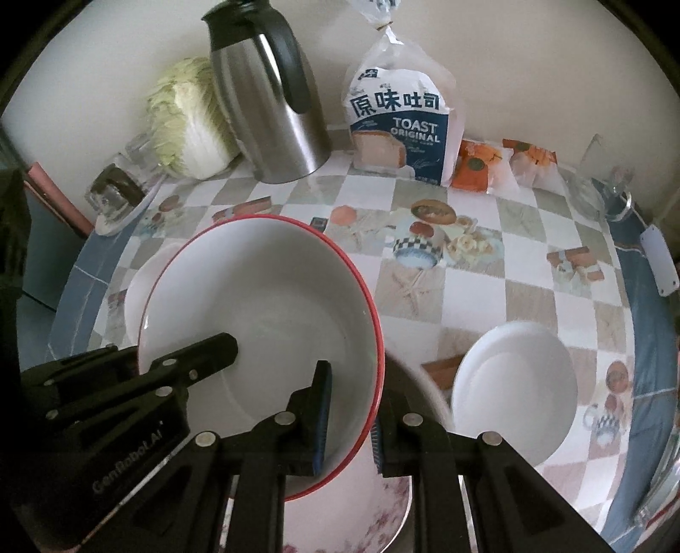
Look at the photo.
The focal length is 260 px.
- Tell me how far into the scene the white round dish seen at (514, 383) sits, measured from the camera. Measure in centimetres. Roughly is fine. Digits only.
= 17
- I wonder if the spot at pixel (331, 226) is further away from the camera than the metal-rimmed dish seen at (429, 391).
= Yes
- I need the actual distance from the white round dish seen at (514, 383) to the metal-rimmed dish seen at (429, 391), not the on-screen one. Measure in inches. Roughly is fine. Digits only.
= 3
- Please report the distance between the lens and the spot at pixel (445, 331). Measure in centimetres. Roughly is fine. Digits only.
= 22
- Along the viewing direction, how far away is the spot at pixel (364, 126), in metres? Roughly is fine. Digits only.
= 0.24
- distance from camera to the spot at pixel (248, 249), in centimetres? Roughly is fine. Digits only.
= 12
